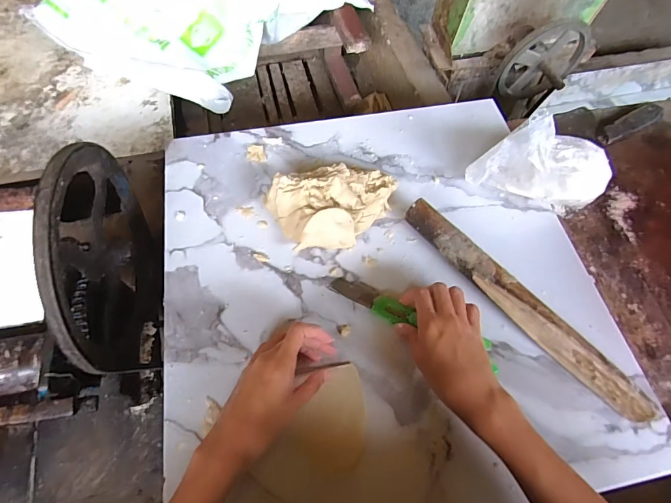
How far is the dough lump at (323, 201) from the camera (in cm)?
47.9
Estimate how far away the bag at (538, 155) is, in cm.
48.4
